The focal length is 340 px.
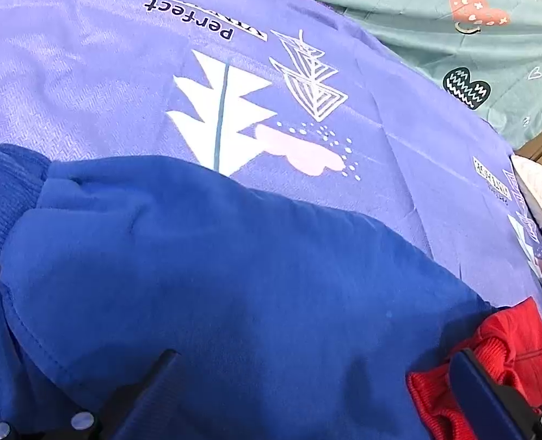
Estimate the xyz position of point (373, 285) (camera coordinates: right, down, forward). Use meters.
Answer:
(0.063, 0.040, 0.195)

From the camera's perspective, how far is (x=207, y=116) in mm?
254

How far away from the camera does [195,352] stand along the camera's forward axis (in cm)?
12.1

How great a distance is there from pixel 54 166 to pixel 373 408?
0.610 ft

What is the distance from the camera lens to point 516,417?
0.060m

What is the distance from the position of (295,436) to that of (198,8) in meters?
0.385

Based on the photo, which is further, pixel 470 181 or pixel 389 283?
pixel 470 181

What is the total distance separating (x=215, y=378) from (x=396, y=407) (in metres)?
0.100

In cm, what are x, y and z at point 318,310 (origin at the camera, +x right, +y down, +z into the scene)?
(2.3, 4.6, 16.4)

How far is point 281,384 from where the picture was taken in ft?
0.429

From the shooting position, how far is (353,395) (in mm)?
143

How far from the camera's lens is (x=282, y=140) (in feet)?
0.933

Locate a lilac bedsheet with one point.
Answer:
(43, 54)

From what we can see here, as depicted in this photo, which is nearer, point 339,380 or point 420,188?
point 339,380

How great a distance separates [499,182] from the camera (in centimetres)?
59.6

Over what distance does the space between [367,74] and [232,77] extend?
26.5 cm

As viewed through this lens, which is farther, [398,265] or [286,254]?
[398,265]

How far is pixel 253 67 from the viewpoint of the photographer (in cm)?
32.7
